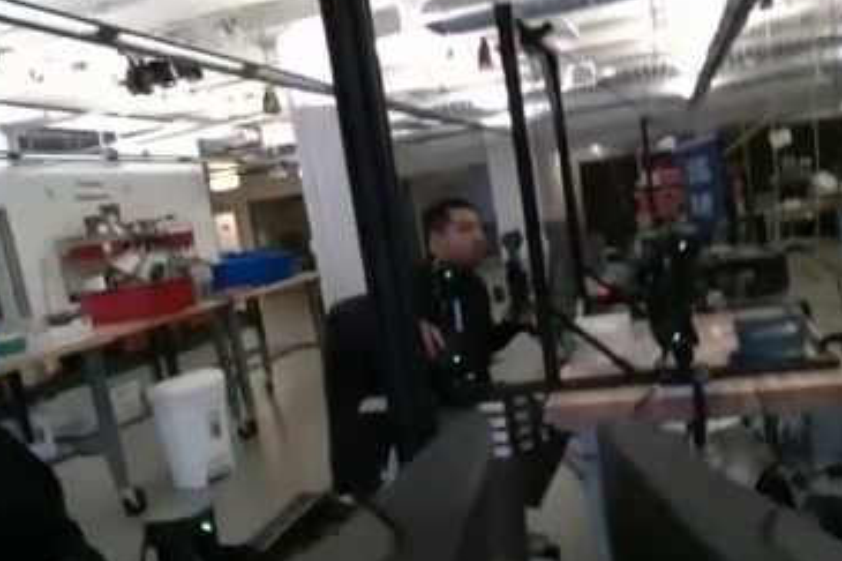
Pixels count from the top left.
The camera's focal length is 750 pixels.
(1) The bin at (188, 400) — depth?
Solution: Around 4.22 meters
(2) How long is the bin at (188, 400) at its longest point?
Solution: Around 0.62 meters
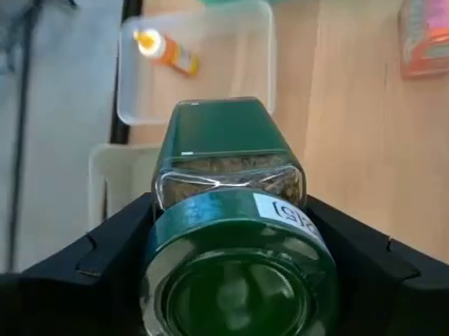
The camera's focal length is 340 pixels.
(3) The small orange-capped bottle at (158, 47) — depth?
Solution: Around 0.36 meters
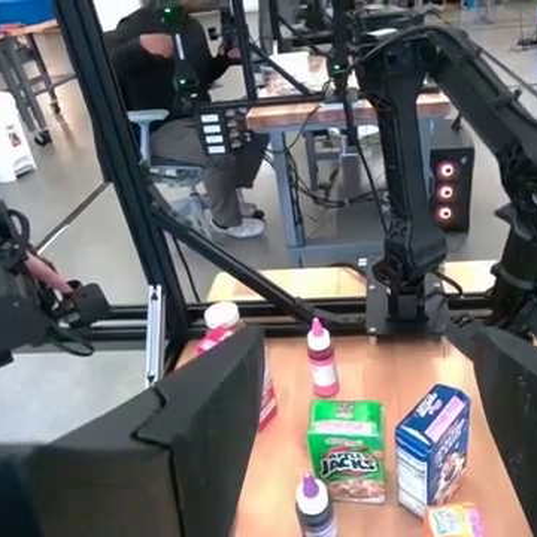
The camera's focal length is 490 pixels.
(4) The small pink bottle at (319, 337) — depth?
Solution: Around 0.60 meters
